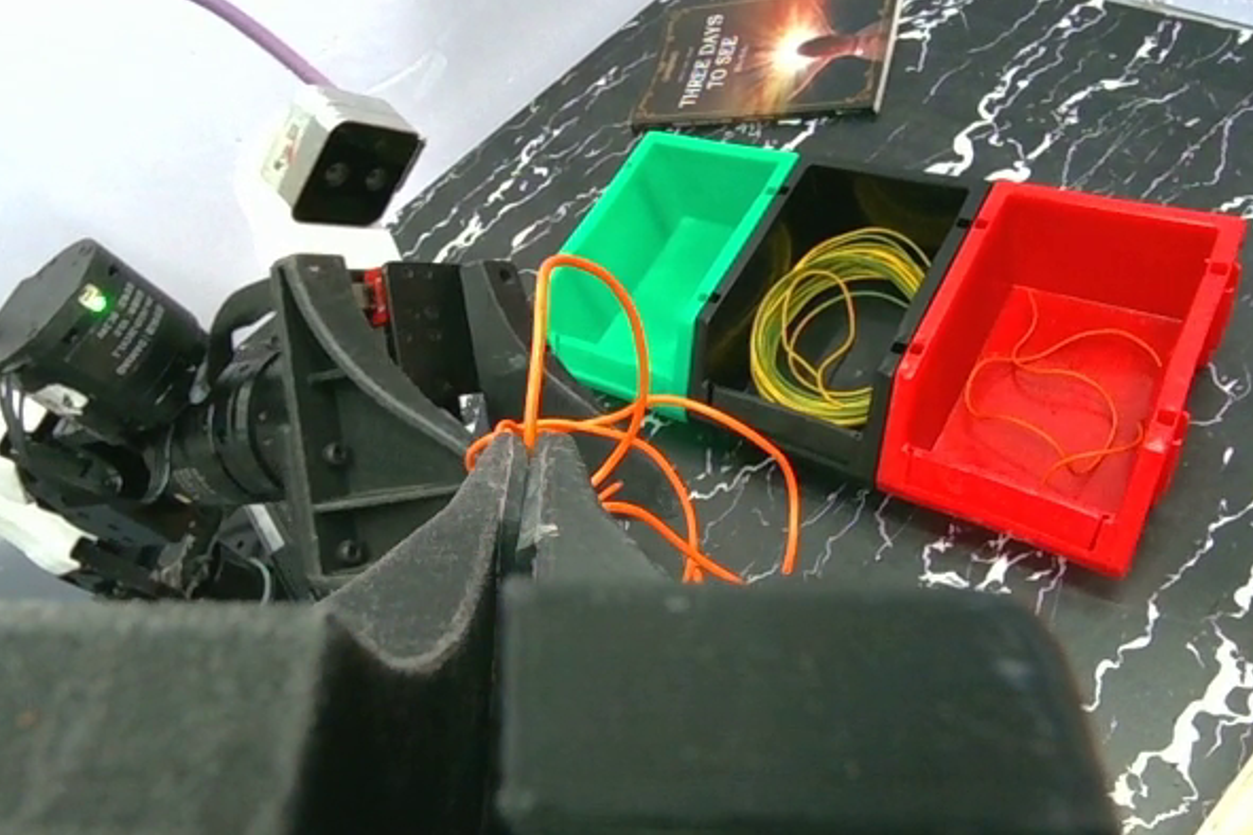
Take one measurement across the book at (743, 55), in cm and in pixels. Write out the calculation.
True span ≈ 20.2 cm
Edge pixels: (658, 62), (890, 45)
Span in the image = √((890 - 658)² + (62 - 45)²) = 233 px
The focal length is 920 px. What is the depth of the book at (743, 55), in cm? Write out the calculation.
Depth = focal length × true span / span in the image = 920 × 20.2 / 233 = 79.8 cm
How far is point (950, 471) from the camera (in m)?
0.455
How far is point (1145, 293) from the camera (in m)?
0.500
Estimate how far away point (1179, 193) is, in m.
0.553
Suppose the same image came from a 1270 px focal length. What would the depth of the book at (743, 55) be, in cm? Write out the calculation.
Depth = focal length × true span / span in the image = 1270 × 20.2 / 233 = 110.1 cm
